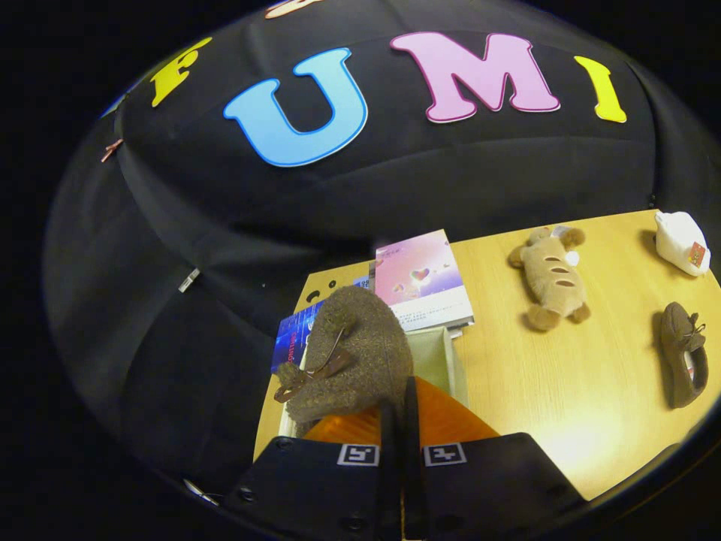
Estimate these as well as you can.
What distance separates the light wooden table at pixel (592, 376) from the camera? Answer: 8.4 inches, roughly.
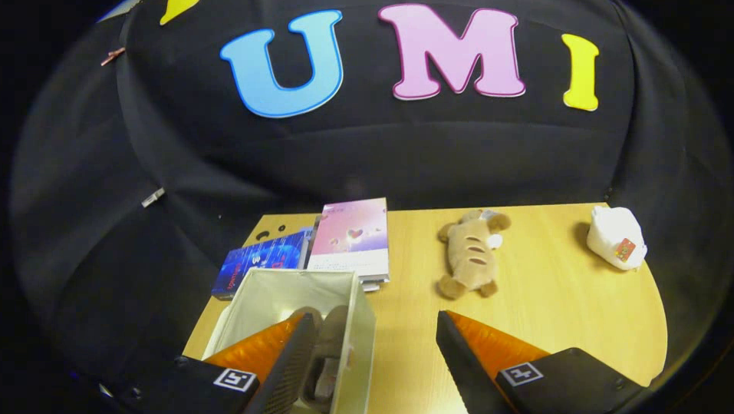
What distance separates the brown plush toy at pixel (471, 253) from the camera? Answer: 17.8 inches, roughly.
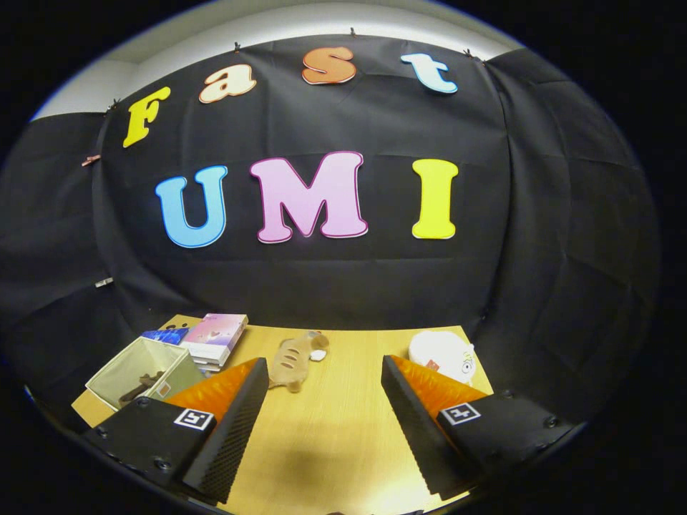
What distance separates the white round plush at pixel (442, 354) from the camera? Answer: 17.0 inches, roughly.
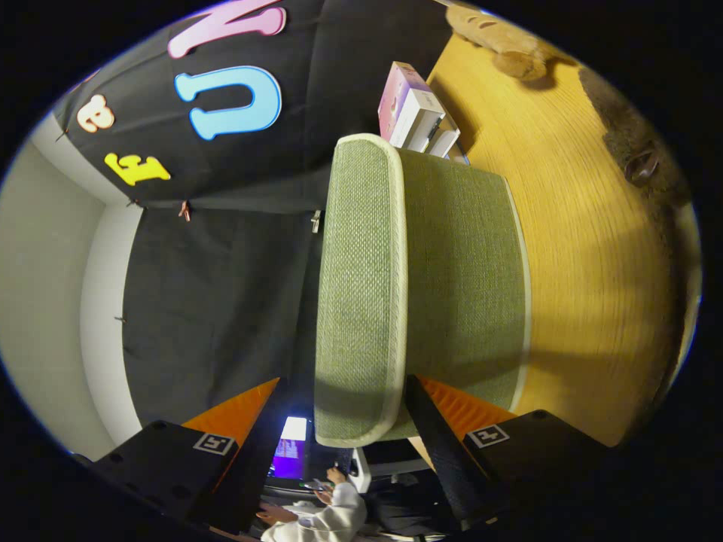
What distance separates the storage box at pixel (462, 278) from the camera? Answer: 6.5 inches, roughly.
